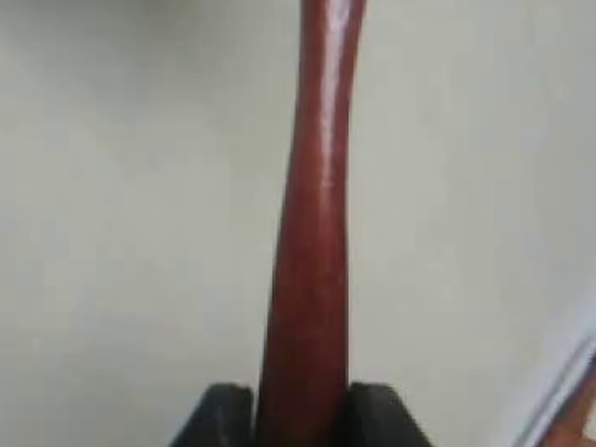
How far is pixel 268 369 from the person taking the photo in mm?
109

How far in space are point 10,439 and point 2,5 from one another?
13.0cm

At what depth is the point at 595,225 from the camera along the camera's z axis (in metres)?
0.560

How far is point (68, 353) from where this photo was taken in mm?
257

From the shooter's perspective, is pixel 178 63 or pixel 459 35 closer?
pixel 178 63

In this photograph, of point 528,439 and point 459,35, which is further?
point 528,439

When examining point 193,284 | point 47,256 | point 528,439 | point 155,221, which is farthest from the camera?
point 528,439

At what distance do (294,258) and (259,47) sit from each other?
0.569 feet

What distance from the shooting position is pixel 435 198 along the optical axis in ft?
1.279

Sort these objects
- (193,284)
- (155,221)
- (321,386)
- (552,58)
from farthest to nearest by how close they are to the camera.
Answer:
(552,58)
(193,284)
(155,221)
(321,386)

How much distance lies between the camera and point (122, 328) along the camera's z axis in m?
0.269

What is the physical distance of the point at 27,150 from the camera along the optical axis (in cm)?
22.1

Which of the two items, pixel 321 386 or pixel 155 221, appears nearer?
pixel 321 386

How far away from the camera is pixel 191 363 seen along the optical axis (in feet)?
0.989

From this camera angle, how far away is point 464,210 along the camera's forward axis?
1.362 feet

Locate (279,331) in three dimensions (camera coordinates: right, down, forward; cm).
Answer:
(-0.2, 1.4, 10.8)

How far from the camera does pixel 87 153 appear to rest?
235mm

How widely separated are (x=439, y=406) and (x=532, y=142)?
0.162 m

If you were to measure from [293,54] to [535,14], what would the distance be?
0.167 meters

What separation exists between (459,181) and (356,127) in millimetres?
97

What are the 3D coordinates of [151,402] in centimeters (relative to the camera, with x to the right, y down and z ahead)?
(-5.2, 6.4, 29.3)

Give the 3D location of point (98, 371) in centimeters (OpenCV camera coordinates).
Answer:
(-6.5, 4.8, 26.9)

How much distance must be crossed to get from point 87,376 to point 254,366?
0.084 m
